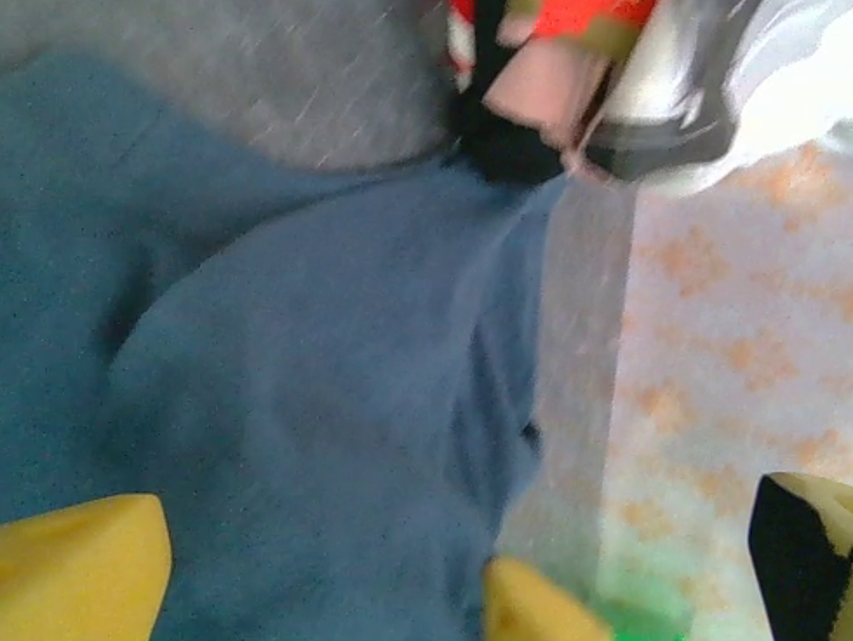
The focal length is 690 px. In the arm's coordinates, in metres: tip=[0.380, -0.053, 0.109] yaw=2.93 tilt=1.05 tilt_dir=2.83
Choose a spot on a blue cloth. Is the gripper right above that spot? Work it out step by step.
Blue cloth: at (206, 326)
Spot straight below the gripper: (49, 317)
Error right in the picture ≈ 0.028 m
Error up in the picture ≈ -0.016 m
Picture right, in the arm's axes = (cos(yaw), sin(yaw)) = (cos(2.93), sin(2.93)) = (-0.978, 0.210)
Picture up, in the arm's axes = (-sin(yaw), cos(yaw)) = (-0.210, -0.978)
Move = error right * picture right + error up * picture up = 0.028 * (-0.978, 0.210) + (-0.016) * (-0.210, -0.978) = (-0.024, 0.022) m
New position = tip + move = (0.380, -0.053) + (-0.024, 0.022) = (0.356, -0.031) m
Length of the move = sqrt((-0.024)^2 + 0.022^2) = 0.033 m
Lined up (within 0.02 m)? 0.033 >= 0.02, so no
